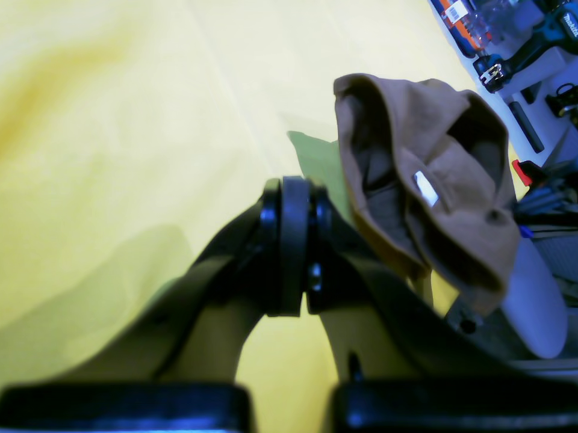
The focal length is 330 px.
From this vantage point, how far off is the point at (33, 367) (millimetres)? 127 mm
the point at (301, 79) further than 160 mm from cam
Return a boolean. True
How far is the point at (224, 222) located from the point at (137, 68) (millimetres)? 110 mm
